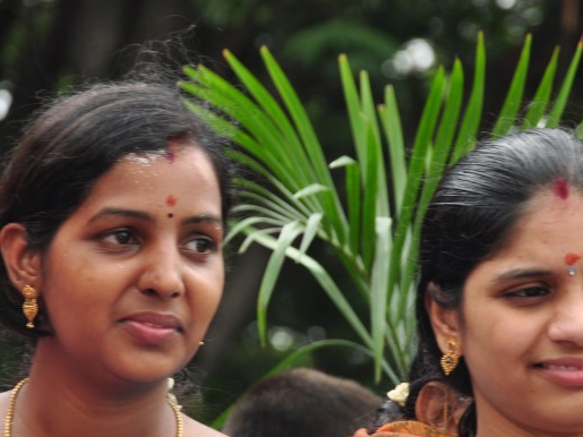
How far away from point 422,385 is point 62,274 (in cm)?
113

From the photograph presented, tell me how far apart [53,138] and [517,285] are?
3.58 ft

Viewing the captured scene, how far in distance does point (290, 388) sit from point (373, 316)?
0.98 metres

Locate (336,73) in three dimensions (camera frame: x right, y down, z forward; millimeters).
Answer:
(194, -624, 13858)

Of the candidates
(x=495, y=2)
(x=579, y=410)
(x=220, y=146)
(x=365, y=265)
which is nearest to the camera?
(x=579, y=410)

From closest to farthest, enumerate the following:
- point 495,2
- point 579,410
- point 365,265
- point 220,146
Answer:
1. point 579,410
2. point 220,146
3. point 365,265
4. point 495,2

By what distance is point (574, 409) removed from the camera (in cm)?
532

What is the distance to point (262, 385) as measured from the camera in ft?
28.0

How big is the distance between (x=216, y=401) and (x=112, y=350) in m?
9.53

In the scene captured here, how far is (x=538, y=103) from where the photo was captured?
7.40m

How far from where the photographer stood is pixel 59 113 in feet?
20.4

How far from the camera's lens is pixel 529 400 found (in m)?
5.36

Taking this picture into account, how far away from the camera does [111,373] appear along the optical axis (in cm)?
571

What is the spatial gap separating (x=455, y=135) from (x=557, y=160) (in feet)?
12.7

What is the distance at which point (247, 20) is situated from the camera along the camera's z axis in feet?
47.0

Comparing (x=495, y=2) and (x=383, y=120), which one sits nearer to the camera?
(x=383, y=120)

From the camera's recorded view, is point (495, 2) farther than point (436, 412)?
Yes

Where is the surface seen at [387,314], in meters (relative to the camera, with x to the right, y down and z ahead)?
(0.23, 0.23, 7.84)

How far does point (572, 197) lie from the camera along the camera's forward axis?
219 inches

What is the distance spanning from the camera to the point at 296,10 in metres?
14.6

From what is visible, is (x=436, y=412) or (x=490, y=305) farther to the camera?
(x=436, y=412)

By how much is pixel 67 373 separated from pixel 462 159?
33.5 inches

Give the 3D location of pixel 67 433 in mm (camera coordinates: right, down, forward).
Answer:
(-411, 393, 5900)
